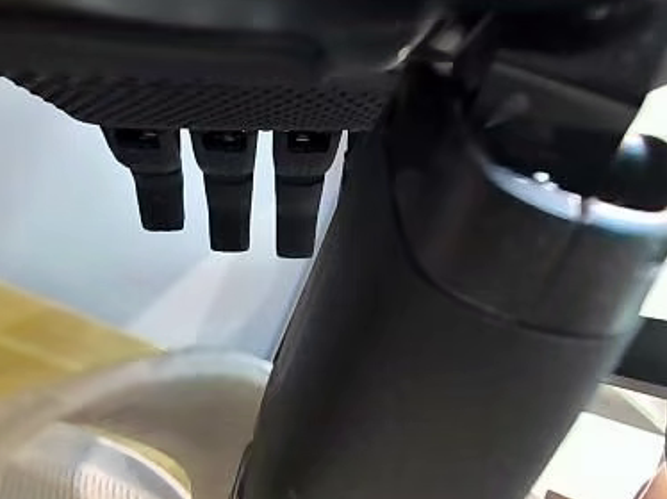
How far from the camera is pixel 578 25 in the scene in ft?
0.179

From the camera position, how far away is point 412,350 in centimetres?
7.0

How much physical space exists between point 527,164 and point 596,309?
19mm

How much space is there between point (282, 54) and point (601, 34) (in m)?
0.031

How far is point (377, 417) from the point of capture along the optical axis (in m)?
0.076

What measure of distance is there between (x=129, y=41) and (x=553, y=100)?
0.145 ft

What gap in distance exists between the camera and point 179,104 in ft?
0.255

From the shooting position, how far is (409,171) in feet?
0.212

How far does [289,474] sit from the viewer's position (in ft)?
0.284

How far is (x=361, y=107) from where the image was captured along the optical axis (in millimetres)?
74

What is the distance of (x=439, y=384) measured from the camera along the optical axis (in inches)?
2.84

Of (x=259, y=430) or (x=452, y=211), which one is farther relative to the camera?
(x=259, y=430)

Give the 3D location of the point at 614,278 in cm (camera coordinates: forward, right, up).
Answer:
(6.4, 3.1, -0.3)

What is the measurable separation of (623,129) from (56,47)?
0.061 meters

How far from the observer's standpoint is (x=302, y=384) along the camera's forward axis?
0.269ft

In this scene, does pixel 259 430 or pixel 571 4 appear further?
pixel 259 430

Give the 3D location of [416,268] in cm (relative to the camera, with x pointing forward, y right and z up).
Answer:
(6.6, 1.0, -0.2)

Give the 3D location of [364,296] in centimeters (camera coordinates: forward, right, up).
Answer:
(7.1, 0.4, -0.6)

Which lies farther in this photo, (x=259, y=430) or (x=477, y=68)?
(x=259, y=430)
